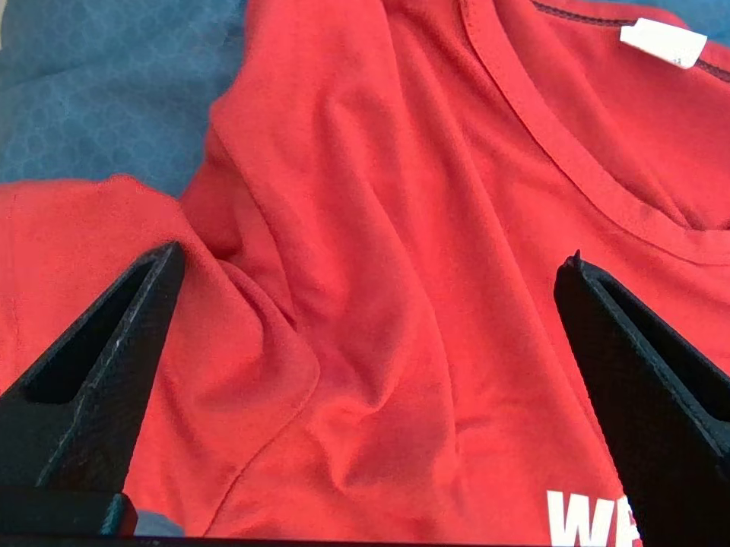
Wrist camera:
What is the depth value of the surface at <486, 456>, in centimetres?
About 18.0 cm

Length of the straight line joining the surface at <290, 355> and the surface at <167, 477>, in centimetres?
About 5.8 cm

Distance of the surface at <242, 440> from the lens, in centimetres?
About 15.2 cm

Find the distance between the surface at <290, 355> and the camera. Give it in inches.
About 5.7 in

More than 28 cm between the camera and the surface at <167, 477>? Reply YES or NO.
NO

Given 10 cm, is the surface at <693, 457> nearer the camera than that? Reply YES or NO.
YES

